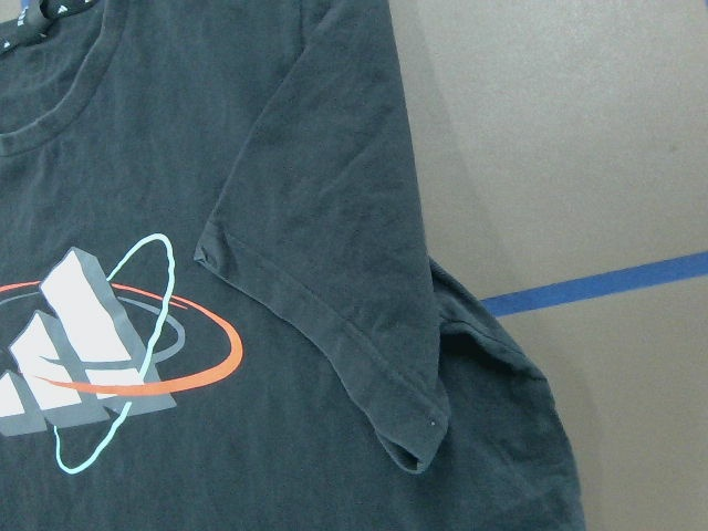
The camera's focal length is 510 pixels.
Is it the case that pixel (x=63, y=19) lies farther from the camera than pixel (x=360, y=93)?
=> yes
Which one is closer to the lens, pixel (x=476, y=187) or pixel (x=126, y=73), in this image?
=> pixel (x=476, y=187)
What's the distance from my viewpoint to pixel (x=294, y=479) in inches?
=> 10.7
